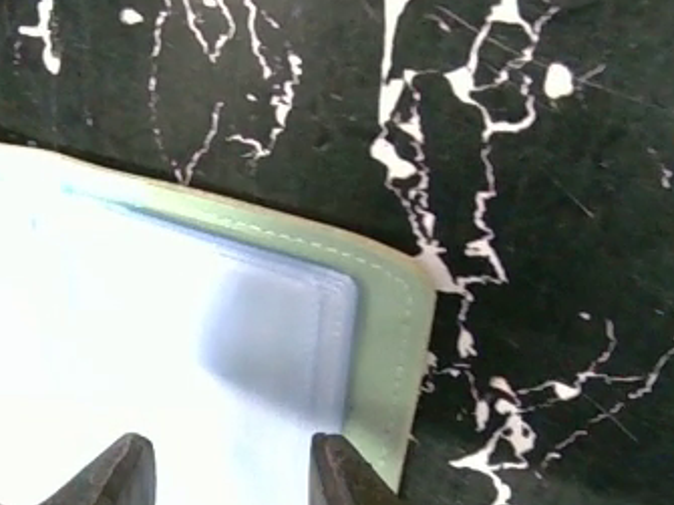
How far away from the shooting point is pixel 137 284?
17.3 cm

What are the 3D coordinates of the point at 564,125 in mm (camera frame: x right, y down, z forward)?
(32, -18, 131)

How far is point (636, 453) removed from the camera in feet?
0.486

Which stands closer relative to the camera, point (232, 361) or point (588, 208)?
point (588, 208)

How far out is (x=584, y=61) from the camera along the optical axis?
0.416 feet

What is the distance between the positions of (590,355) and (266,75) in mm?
70

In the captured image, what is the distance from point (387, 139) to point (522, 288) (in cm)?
3.2

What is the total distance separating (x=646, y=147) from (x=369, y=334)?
5.6cm

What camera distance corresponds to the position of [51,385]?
196 mm

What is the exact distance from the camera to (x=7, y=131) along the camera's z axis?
174 millimetres

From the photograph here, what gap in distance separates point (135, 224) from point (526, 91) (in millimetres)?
77

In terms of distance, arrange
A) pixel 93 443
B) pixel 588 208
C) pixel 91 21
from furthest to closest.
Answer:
pixel 93 443 > pixel 91 21 > pixel 588 208

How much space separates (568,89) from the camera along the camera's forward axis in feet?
0.424

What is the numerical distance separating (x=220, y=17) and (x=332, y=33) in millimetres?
20

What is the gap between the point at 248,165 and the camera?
0.156 m

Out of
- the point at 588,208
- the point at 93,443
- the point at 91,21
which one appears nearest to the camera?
the point at 588,208

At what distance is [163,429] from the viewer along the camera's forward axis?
0.611 feet

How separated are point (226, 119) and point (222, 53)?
1.1cm

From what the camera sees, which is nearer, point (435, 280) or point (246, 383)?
point (435, 280)

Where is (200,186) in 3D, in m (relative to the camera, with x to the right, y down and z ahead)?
(-0.025, -0.012, 0.161)

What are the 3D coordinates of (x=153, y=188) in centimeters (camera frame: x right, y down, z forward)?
(-3.5, -1.2, 16.4)

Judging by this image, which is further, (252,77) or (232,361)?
(232,361)

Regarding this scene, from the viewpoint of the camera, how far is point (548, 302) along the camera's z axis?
5.65 inches
